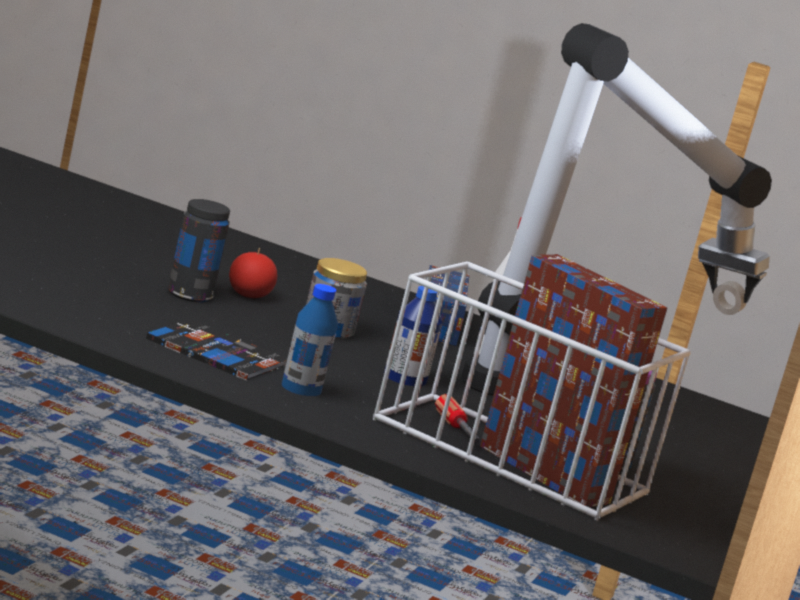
[INFO] estimated depth of the screwdriver located at (455, 415): 2.85m
[INFO] the box located at (590, 324) z distance from camera: 2.67m
[INFO] farther item, the surface at (191, 31) vs the surface at (593, 408): the surface at (191, 31)
[INFO] the bottle located at (312, 344) depth: 2.82m
[INFO] camera distance difference the surface at (295, 299) vs the surface at (463, 441): 0.44m
[INFO] true distance the bottle located at (312, 344) to the box located at (590, 324): 0.40m
